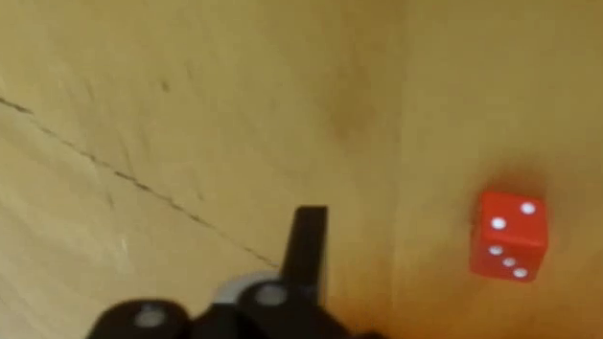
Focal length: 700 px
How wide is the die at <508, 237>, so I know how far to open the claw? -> Around 17 mm.
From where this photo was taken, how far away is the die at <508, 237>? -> Around 166 mm.
